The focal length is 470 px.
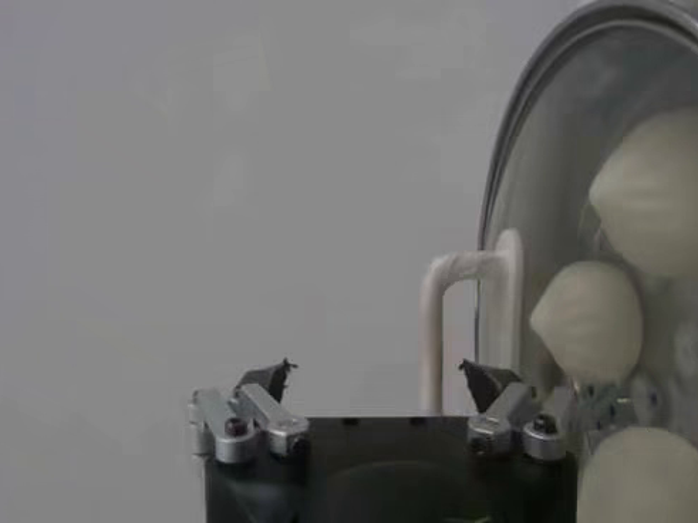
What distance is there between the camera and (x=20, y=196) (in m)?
0.539

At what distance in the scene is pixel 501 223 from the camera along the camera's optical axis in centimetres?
33.4

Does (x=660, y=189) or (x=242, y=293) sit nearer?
(x=660, y=189)

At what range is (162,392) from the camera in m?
0.539

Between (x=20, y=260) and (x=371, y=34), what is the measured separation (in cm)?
48.7

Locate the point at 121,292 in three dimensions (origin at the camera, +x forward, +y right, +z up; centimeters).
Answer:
(54.1, -26.3, -3.5)

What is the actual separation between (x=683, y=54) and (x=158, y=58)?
1.723ft

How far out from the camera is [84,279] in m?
0.539

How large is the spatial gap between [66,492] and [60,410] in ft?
0.308

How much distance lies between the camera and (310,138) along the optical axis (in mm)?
556

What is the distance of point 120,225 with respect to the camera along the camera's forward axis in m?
0.542

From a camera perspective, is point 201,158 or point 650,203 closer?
point 650,203

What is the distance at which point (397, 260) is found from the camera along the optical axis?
21.88 inches

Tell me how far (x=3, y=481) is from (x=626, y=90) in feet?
2.291

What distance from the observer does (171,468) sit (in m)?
0.535

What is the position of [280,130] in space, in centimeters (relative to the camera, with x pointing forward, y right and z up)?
(55.4, -8.1, 15.5)

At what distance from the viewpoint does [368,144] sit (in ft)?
1.830

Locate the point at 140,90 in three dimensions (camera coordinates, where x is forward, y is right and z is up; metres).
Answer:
(0.546, -0.244, 0.200)

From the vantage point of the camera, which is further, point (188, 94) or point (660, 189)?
point (188, 94)

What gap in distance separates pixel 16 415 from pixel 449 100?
2.049 feet

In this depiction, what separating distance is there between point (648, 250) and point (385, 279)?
0.349 meters
